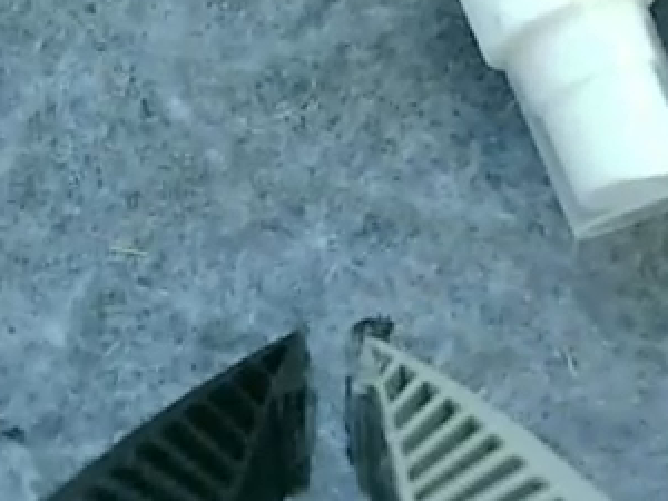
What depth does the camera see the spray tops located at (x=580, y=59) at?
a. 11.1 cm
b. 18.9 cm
a
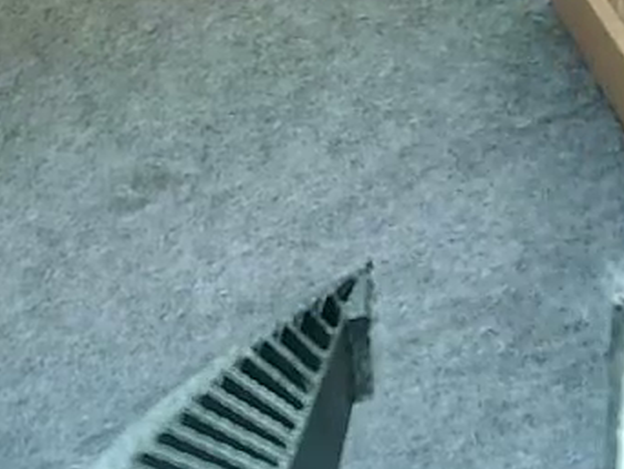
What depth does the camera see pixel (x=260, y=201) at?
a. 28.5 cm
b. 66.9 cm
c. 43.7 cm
a
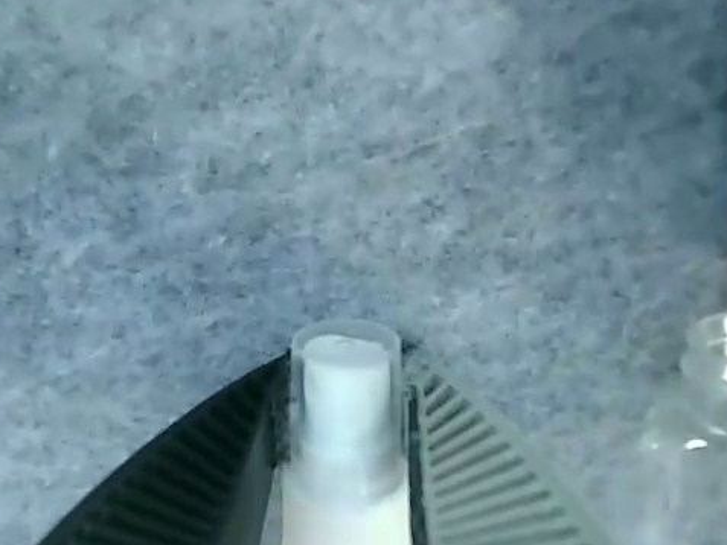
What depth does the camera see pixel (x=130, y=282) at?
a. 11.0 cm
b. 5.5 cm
a
